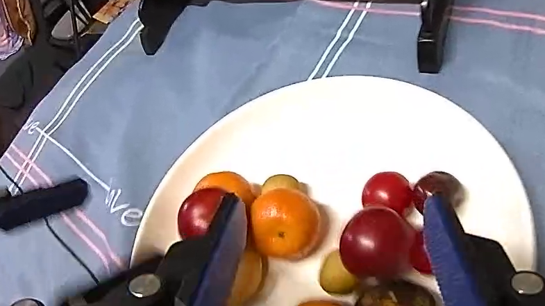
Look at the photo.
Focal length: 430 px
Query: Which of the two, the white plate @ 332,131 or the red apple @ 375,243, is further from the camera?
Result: white plate
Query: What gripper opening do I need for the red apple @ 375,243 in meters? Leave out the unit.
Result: 0.038
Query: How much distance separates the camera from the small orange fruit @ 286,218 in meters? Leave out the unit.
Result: 0.238
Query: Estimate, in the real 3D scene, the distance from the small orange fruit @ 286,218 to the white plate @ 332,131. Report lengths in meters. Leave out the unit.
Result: 0.087
